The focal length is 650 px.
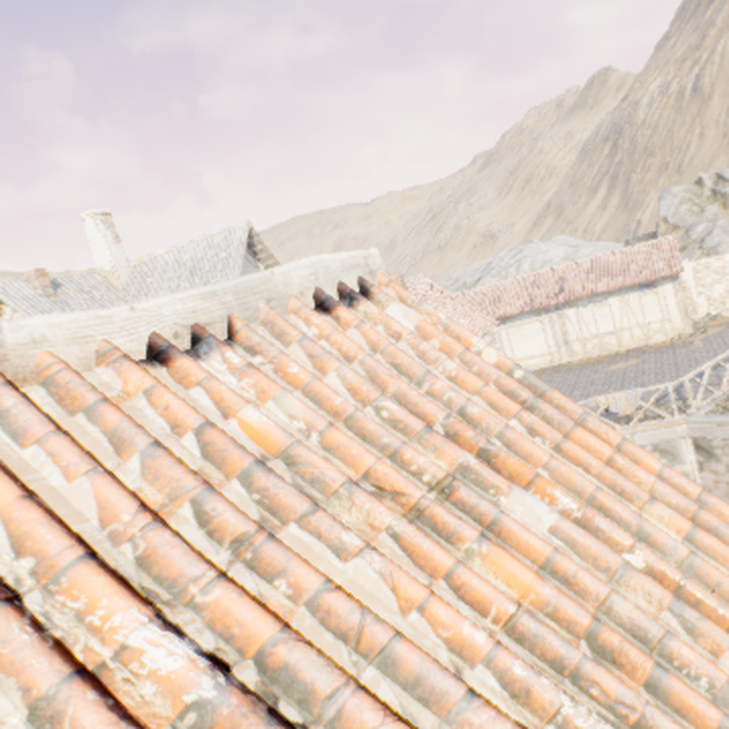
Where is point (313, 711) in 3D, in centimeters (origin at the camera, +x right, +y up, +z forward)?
(-10, -77, 150)

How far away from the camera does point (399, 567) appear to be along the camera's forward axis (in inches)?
72.7

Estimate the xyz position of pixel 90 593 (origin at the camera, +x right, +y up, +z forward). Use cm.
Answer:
(-58, -50, 152)

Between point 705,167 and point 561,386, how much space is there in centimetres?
4381

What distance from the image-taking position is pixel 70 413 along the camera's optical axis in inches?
78.9

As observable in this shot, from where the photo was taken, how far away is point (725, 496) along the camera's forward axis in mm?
16649

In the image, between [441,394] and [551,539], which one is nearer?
[551,539]

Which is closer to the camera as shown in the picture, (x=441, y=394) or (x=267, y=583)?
(x=267, y=583)

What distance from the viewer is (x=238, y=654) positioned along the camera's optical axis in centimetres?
156

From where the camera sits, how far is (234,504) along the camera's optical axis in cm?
187

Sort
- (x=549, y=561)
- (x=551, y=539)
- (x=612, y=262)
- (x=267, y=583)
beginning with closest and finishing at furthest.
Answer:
(x=267, y=583) < (x=549, y=561) < (x=551, y=539) < (x=612, y=262)

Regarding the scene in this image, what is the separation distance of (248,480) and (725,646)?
1653mm

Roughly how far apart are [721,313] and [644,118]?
53.4 m

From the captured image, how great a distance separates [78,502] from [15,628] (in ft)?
1.31

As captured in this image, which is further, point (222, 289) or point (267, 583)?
point (222, 289)

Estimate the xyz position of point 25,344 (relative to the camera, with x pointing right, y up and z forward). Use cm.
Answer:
(-99, 6, 208)

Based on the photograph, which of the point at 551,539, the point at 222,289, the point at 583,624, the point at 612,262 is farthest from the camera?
the point at 612,262

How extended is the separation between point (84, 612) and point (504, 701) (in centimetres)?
103

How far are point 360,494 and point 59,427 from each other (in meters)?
0.86

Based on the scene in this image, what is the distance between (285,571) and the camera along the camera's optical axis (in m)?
1.74

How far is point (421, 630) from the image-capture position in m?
1.76

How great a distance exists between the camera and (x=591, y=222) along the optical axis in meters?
71.7

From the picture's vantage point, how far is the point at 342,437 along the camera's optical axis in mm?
2258
